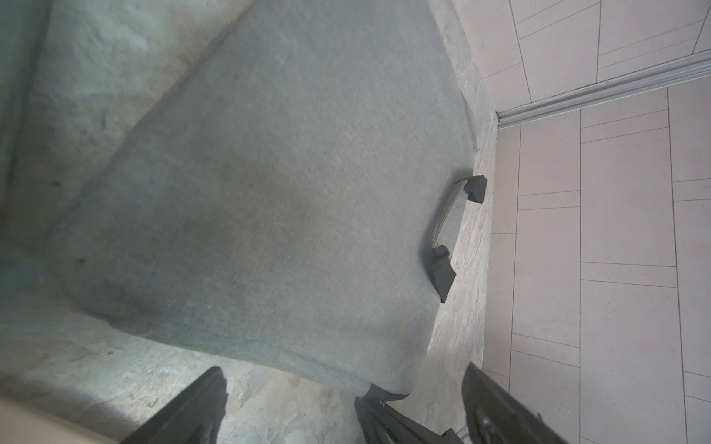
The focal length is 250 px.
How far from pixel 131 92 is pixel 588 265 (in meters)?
0.79

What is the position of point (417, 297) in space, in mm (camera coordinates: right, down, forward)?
(80, 75, 285)

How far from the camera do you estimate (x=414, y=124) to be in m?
0.27

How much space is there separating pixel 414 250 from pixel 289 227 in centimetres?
15.8

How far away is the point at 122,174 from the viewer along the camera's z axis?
4.59 inches

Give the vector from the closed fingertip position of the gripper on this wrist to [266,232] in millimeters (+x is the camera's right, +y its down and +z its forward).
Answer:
(-52, -47, 64)

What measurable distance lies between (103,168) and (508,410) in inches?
7.15

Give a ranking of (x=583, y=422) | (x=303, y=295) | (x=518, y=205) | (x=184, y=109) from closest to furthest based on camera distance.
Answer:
1. (x=184, y=109)
2. (x=303, y=295)
3. (x=583, y=422)
4. (x=518, y=205)

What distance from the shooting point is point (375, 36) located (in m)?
0.22

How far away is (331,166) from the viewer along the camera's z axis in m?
0.19

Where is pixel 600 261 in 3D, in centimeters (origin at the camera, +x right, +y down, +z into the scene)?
(55.5, 6.8, 54.3)

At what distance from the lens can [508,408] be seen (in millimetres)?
69

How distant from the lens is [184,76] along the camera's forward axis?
13.7 cm

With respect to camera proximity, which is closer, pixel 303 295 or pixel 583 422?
pixel 303 295

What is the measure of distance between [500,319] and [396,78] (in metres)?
0.63

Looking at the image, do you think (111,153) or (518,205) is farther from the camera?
(518,205)

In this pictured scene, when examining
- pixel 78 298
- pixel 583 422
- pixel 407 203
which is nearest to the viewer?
pixel 78 298

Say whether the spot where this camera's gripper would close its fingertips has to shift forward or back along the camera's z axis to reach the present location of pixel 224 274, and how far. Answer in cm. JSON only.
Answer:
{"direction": "forward", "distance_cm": 5.2}

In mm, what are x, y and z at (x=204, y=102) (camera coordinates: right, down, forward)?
(-80, -66, 139)

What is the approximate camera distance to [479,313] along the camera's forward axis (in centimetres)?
55.3

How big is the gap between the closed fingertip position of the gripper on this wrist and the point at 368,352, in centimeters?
15.1

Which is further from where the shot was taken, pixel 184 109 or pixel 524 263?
pixel 524 263

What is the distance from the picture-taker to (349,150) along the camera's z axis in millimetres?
202

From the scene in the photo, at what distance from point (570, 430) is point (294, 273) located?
0.71m

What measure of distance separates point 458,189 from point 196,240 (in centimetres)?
33.3

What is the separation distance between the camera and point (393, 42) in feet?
0.79

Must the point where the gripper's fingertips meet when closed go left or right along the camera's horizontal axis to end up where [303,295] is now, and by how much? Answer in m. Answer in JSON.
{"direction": "left", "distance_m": 0.033}
